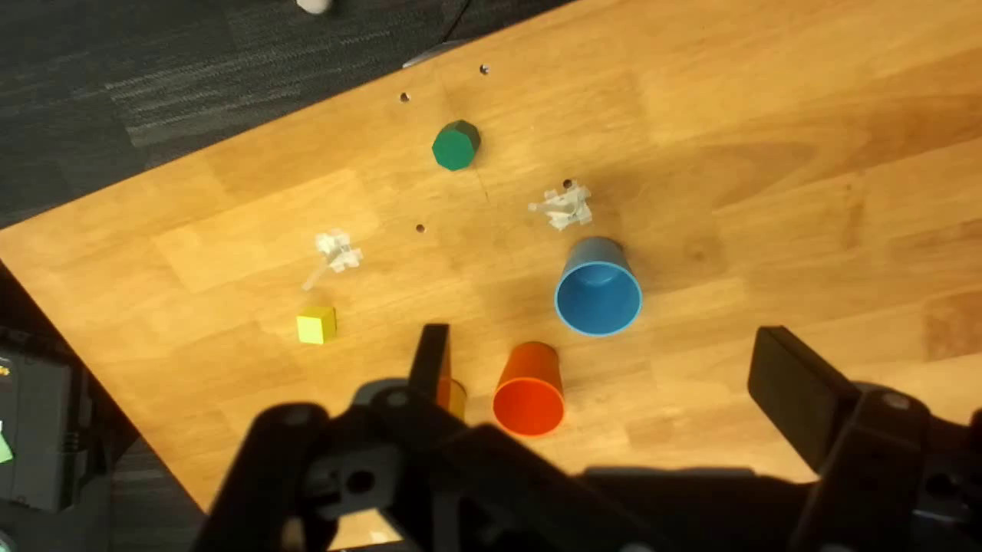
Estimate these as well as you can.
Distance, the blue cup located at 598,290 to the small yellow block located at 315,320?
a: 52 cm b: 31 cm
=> b
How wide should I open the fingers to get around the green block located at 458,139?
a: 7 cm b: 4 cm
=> b
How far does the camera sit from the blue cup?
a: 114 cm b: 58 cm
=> b
